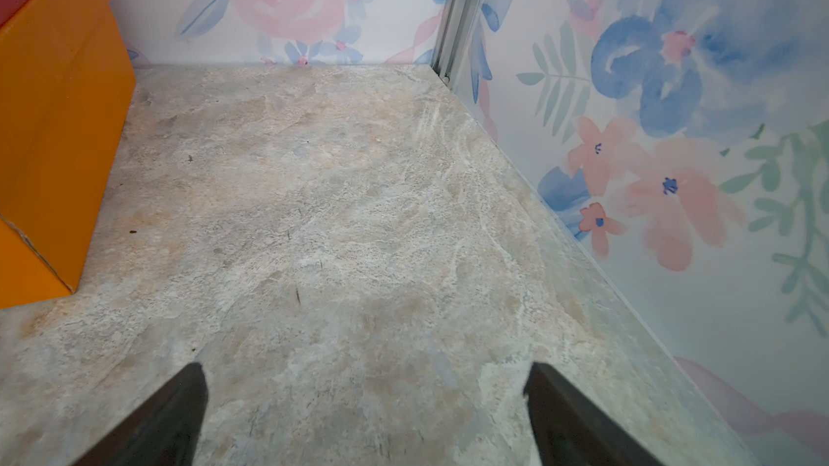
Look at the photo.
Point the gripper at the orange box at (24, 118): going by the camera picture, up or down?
up
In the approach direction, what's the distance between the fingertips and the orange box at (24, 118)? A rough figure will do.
approx. 11 centimeters
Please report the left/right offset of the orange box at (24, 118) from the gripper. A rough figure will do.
left 18 centimeters
